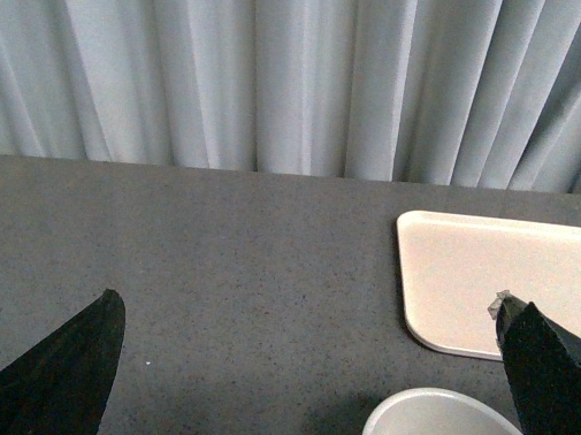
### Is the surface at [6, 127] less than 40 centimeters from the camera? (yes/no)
No

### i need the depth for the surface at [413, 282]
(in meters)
0.479 meters

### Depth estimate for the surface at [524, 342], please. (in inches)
3.6 inches

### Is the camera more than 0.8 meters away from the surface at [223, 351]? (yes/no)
No

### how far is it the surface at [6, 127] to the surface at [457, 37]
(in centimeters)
66.2 centimeters

